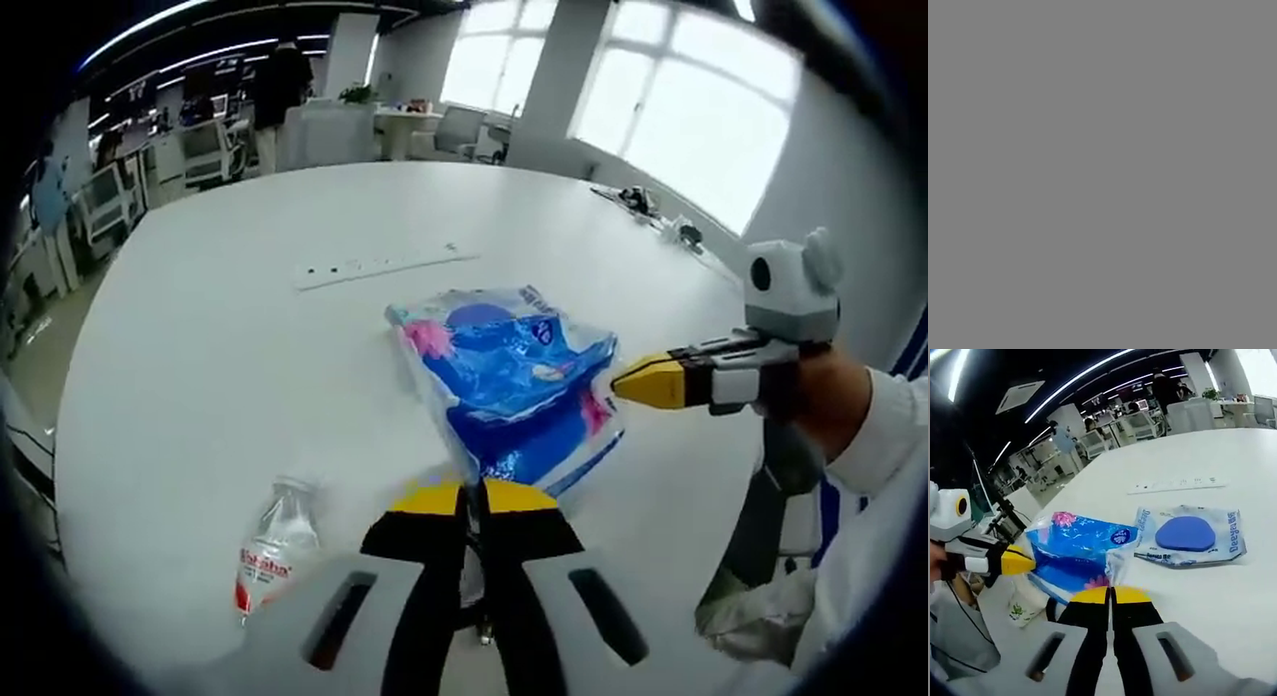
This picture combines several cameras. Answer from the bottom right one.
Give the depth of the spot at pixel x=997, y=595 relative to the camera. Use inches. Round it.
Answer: about 15 inches
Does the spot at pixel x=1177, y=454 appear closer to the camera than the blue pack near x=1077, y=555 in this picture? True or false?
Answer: false
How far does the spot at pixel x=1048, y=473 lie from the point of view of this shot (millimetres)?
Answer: about 4380 millimetres
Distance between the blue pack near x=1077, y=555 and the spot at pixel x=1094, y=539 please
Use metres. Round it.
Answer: about 0.03 metres
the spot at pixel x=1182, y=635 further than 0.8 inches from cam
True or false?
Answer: true
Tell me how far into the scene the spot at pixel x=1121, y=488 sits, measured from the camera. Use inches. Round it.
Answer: about 20 inches
